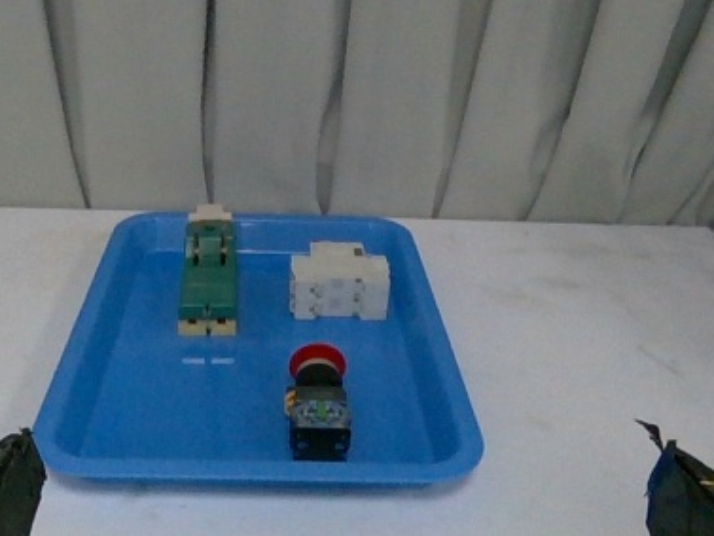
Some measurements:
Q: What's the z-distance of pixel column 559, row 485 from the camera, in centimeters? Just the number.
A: 47
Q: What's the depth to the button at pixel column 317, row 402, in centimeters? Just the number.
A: 45
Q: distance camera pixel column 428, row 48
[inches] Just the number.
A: 26
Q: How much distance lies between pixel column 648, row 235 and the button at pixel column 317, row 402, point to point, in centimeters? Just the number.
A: 47
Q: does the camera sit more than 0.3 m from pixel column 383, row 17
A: Yes.
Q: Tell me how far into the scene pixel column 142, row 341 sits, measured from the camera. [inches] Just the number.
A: 22
